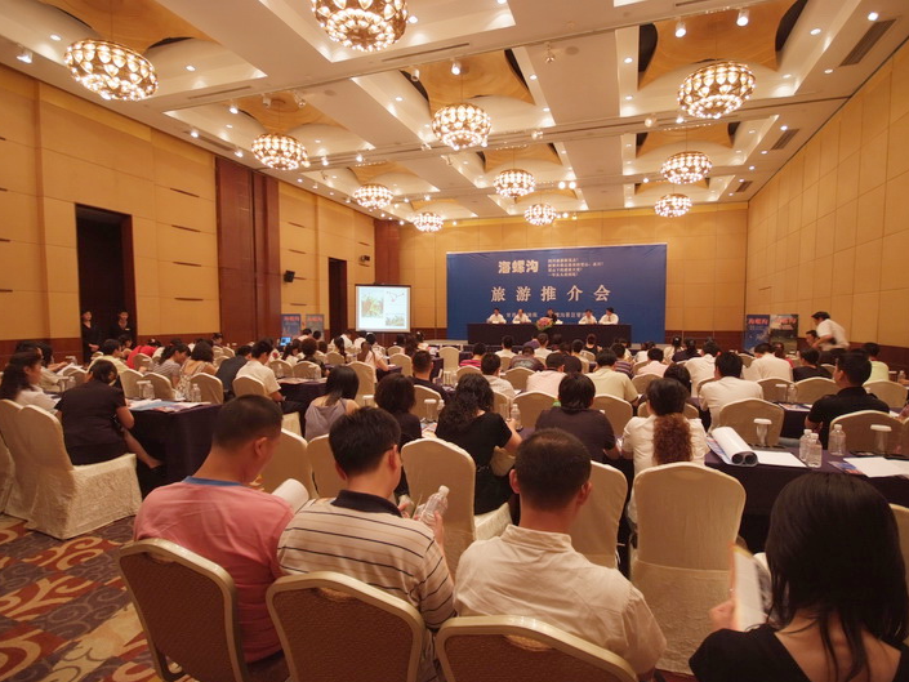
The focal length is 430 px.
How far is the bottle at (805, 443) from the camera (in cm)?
248.8
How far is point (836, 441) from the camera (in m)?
2.542
